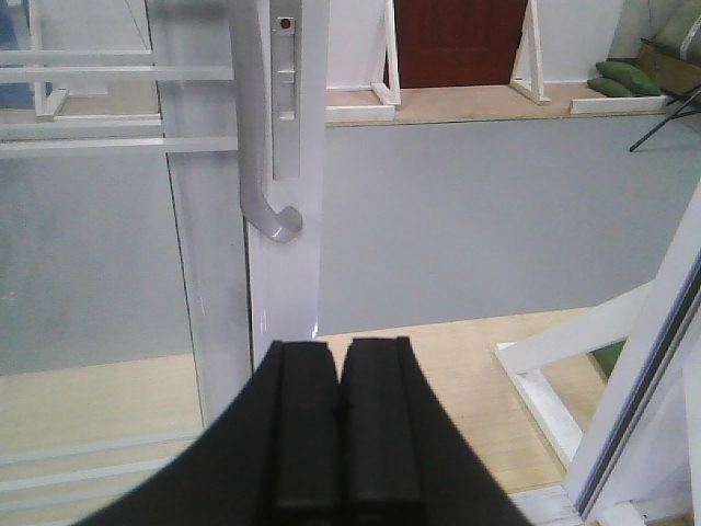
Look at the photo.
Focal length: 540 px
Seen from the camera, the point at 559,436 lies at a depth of 120 cm.
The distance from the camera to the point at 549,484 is 113 cm.
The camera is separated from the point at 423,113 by 292 cm.
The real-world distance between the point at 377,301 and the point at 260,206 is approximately 115 cm.
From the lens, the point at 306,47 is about 48 cm away.
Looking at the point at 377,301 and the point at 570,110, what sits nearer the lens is the point at 377,301.
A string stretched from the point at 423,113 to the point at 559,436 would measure 205 cm.
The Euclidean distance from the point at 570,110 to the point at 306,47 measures 291 cm.
